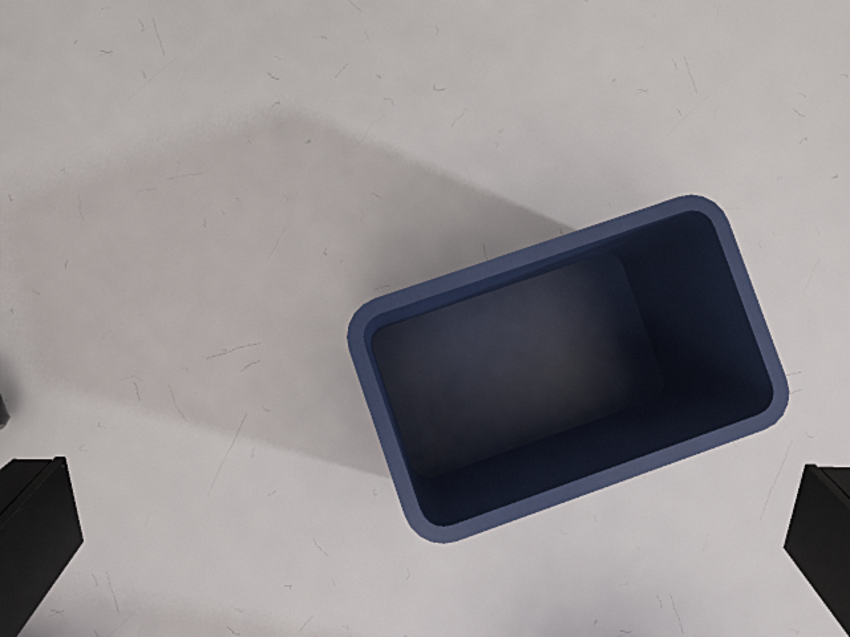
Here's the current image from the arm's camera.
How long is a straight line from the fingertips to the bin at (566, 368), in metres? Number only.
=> 0.154
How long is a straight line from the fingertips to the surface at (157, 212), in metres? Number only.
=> 0.188
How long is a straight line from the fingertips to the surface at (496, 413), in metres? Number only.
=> 0.145
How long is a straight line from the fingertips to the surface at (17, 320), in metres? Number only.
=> 0.205
